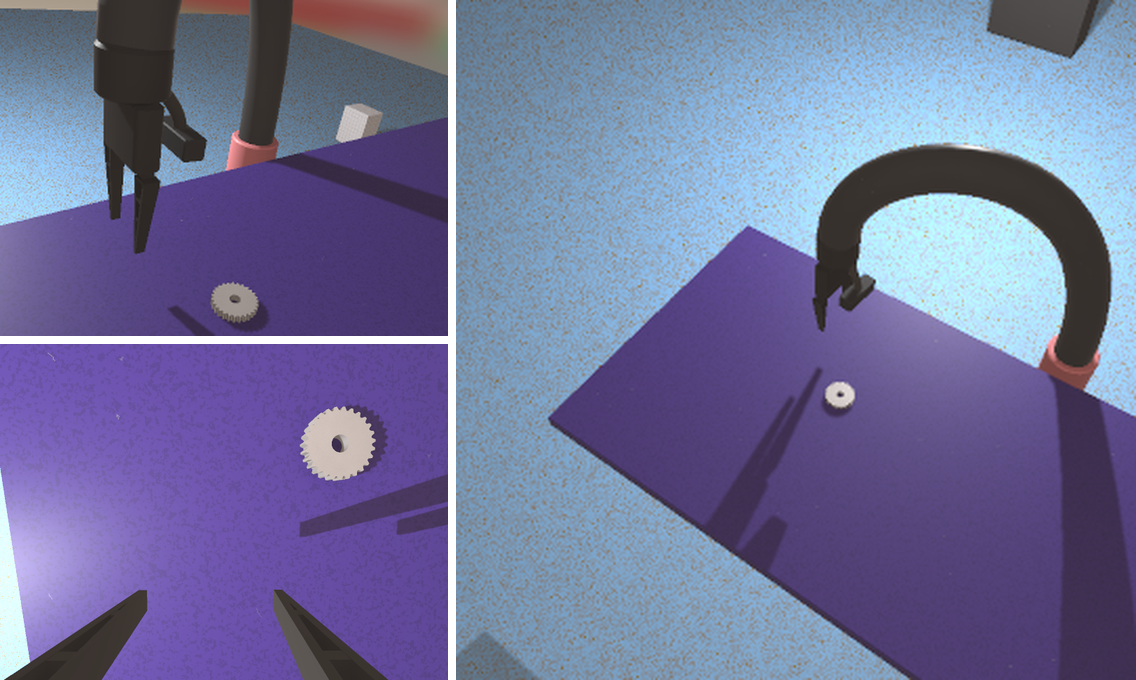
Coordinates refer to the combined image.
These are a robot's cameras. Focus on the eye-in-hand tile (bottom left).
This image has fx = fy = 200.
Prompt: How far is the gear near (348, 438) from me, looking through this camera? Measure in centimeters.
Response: around 14.3cm

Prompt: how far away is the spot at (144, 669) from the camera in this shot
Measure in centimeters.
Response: around 15.6cm

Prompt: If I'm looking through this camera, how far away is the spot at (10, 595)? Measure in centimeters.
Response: around 75.8cm

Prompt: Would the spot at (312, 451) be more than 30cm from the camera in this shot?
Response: no

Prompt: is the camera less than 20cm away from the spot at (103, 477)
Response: yes

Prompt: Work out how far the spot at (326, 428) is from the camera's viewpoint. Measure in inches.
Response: around 5.6in

